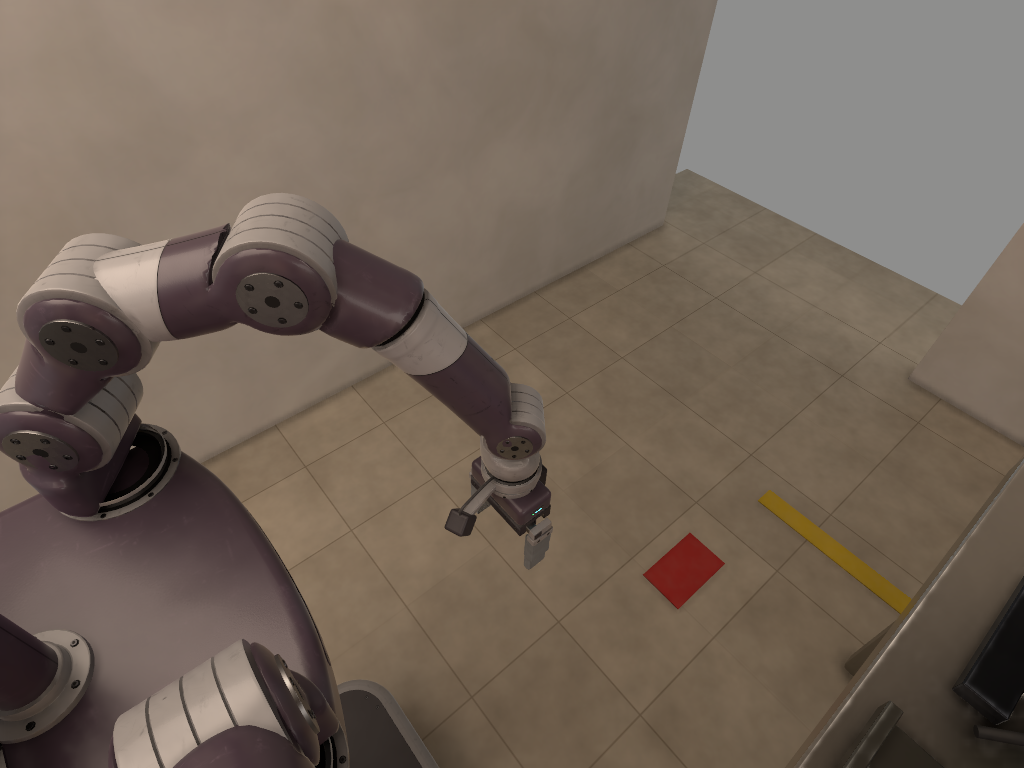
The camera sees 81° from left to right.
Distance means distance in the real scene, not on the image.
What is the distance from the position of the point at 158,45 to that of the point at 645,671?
1.961 metres

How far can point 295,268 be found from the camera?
42.9 cm

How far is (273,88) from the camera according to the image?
1.535 metres

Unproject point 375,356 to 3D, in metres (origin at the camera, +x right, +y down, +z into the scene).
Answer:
(-0.537, -0.108, 2.359)

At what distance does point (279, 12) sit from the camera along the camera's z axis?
144.3 centimetres

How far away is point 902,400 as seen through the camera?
2.394 metres

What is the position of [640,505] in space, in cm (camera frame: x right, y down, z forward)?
(43.5, 41.1, 203.2)

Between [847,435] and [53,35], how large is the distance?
2.589 meters

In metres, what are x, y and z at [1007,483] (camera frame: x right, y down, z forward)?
(0.901, 0.181, 1.091)

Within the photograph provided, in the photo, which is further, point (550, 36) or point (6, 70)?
point (550, 36)

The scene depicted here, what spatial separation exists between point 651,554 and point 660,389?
72.9 cm

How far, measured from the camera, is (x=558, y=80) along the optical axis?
84.33 inches

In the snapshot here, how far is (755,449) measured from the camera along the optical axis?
220.7 centimetres

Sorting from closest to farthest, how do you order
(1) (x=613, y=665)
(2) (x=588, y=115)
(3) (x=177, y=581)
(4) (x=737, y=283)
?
(3) (x=177, y=581), (1) (x=613, y=665), (2) (x=588, y=115), (4) (x=737, y=283)

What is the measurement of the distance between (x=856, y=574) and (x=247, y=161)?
216.1 centimetres

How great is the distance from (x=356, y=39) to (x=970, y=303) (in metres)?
2.236

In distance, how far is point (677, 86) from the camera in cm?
260.3

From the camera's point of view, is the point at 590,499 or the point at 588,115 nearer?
the point at 590,499

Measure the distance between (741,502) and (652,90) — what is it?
1708 mm

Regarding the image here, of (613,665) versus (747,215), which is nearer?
(613,665)

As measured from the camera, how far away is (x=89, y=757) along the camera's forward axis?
1.575 ft

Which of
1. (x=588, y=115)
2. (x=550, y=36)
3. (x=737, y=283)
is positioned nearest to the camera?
(x=550, y=36)

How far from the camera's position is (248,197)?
65.27 inches
